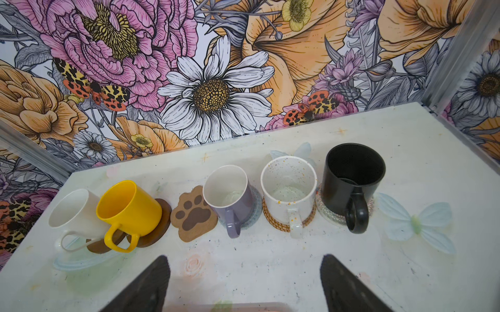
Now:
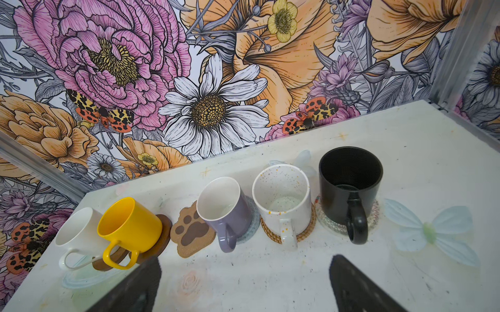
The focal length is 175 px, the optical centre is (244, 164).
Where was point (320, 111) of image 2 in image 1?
[322, 105]
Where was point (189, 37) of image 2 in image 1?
[198, 14]
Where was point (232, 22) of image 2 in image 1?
[246, 3]
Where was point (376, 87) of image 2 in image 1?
[377, 86]
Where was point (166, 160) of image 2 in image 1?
[161, 142]
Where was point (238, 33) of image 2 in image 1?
[250, 16]
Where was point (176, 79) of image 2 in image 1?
[180, 59]
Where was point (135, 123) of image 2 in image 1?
[130, 102]
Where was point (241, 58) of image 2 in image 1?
[251, 43]
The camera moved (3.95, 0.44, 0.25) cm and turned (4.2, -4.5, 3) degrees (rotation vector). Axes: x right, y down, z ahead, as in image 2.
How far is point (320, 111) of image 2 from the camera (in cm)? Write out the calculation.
In image 1: (322, 105)
Lens distortion: small
Without the rotation = (322, 105) rotated by (-4.2, 4.5, -3) degrees = (334, 113)
Disparity in x = 334 - 320 = 14 px
Pixels from centre = 334 - 244 = 90 px
Depth = (focal length · move right - pixels from centre · move ahead) / disparity = (175 · 3.95 - 90 · 0.25) / 14 = (691.25 - 22.5) / 14 = 668.75 / 14 = 47.8 cm
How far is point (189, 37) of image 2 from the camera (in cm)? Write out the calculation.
In image 1: (198, 14)
Lens distortion: small, but non-square pixels can throw off triangulation
Depth ≈ 36.5 cm
